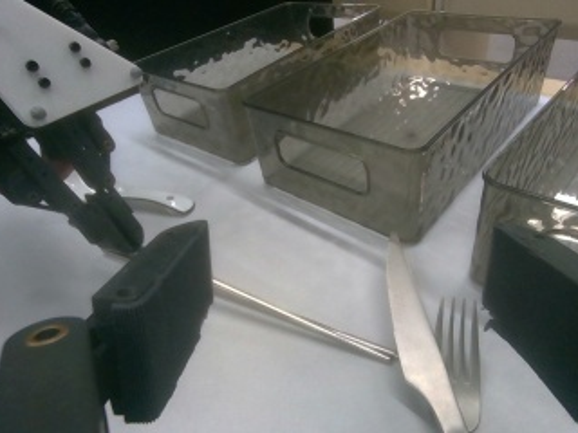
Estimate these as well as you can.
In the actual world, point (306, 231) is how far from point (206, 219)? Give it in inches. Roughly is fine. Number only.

3

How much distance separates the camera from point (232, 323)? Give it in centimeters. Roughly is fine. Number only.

24

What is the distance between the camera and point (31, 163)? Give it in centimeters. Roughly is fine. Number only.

21

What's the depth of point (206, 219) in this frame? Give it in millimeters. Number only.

325

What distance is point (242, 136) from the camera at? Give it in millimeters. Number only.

364

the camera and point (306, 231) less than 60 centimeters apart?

yes

